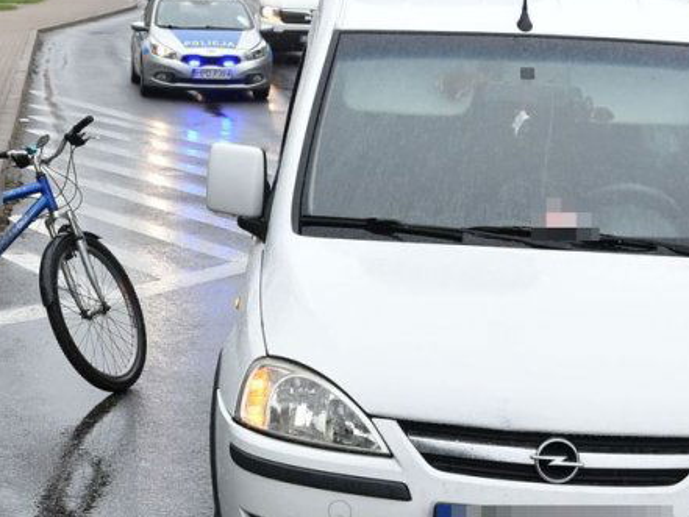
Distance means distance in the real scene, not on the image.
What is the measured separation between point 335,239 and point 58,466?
6.24ft

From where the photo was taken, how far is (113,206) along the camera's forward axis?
1368cm

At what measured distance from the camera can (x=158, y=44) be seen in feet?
80.0

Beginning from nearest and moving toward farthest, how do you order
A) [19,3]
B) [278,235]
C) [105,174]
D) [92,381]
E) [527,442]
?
[527,442]
[278,235]
[92,381]
[105,174]
[19,3]

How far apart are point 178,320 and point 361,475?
17.1 feet

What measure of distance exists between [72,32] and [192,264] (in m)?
31.9

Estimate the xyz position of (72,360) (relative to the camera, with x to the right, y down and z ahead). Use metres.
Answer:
(-1.15, 0.43, 7.44)

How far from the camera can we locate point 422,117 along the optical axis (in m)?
5.38

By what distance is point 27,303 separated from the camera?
948cm

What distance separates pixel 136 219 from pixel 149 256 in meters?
1.70

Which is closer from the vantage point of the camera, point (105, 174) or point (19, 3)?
point (105, 174)

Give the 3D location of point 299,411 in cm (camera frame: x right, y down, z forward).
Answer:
(-11, 37, 431)

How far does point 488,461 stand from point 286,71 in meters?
28.3

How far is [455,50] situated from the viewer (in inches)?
217

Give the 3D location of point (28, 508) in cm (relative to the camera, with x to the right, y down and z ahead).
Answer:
(-105, 84, 585)

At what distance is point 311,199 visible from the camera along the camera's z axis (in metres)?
5.18

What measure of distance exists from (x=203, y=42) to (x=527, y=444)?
20608 millimetres

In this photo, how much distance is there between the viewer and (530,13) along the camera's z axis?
18.5 ft

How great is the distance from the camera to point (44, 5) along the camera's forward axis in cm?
5785

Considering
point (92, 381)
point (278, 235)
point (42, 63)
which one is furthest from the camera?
point (42, 63)

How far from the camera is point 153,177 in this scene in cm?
1566

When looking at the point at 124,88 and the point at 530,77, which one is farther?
the point at 124,88

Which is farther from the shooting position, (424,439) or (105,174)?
(105,174)
